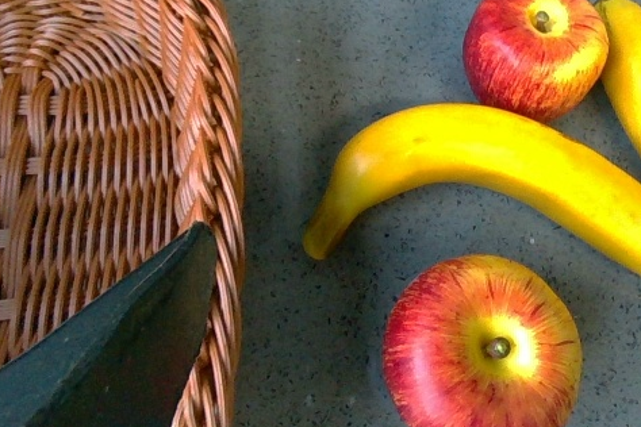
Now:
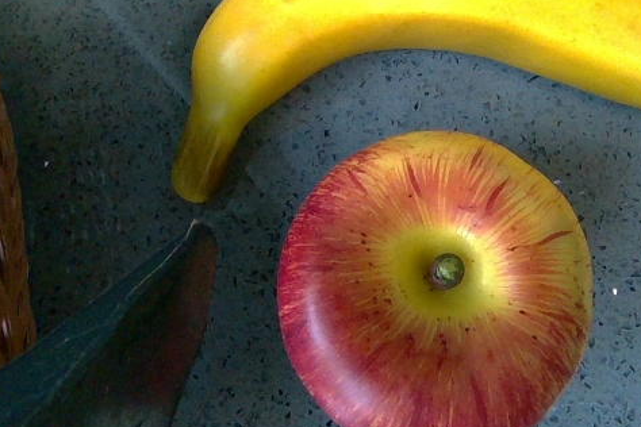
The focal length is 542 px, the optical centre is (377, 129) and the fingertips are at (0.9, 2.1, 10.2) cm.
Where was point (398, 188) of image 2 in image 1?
[480, 291]
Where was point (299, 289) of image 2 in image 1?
[412, 337]
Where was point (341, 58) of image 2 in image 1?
[431, 182]
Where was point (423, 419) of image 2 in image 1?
out of view
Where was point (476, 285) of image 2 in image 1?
[516, 360]
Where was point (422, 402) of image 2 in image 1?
[476, 420]
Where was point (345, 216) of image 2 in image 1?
[448, 300]
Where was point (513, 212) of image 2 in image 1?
[545, 322]
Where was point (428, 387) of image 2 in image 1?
[481, 412]
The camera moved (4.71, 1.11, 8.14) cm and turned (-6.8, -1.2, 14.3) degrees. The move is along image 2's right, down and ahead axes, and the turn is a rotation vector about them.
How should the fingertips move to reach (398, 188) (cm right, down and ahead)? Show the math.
Same point in image 1: (480, 291)
Lens distortion: small
With the camera's turn undone = (480, 291) rotated by (6.8, 1.2, -14.3) degrees = (517, 193)
Parallax in x = 517 − 398 = 119 px
Pixels from centre = 517 − 377 = 140 px
Depth = (focal length × move right − pixels from centre × move ahead) / parallax = (542 × 4.71 − 140 × 8.14) / 119 = (2552.82 − 1139.6) / 119 = 1413.22 / 119 = 11.9 cm
Right of the camera = (x − centre x) × depth / focal length = (398 − 377) × 11.9 / 542 = 0.5 cm
Down from the camera = (y − centre y) × depth / focal length = (188 − 129) × 11.9 / 542 = 1.3 cm
Offset = (right, down, depth) − fingertips = (0.5, 1.3, 11.9) − (0.9, 2.1, 10.2) = (-0.4, -0.8, 1.7) cm
Between the fingers? no
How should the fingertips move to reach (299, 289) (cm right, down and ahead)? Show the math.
Same point in image 1: (412, 337)
Lens distortion: small
With the camera's turn undone = (412, 337) rotated by (6.8, 1.2, -14.3) degrees = (463, 251)
Parallax in x = 463 − 299 = 164 px
Pixels from centre = 463 − 377 = 86 px
Depth = (focal length × move right − pixels from centre × move ahead) / parallax = (542 × 4.71 − 86 × 8.14) / 164 = (2552.82 − 700.04) / 164 = 1852.78 / 164 = 11.3 cm
Right of the camera = (x − centre x) × depth / focal length = (299 − 377) × 11.3 / 542 = -1.6 cm
Down from the camera = (y − centre y) × depth / focal length = (289 − 129) × 11.3 / 542 = 3.3 cm
Offset = (right, down, depth) − fingertips = (-1.6, 3.3, 11.3) − (0.9, 2.1, 10.2) = (-2.5, 1.2, 1.1) cm
Between the fingers? maybe
